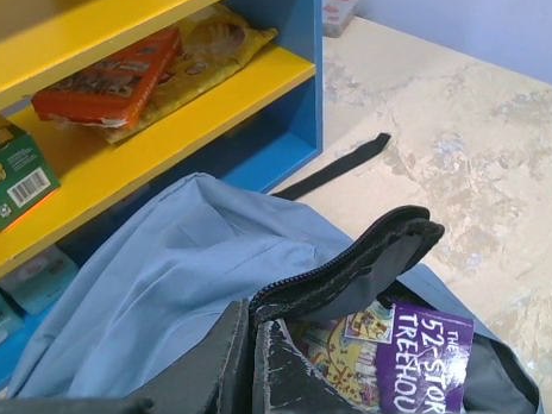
<question>i need the depth for the surface at (505, 288)
I need it in cm.</question>
<answer>Somewhere near 49.3 centimeters.</answer>
<question>Which is the more faraway one, the surface at (369, 123) or the surface at (371, 6)?</question>
<answer>It's the surface at (371, 6).</answer>
<question>which one is more distant the surface at (424, 42) or the surface at (468, 205)</question>
<answer>The surface at (424, 42) is further away.</answer>
<question>Find the distance between the surface at (95, 161) and the camera. I need it in cm.</question>
<answer>Estimated at 46.6 centimeters.</answer>
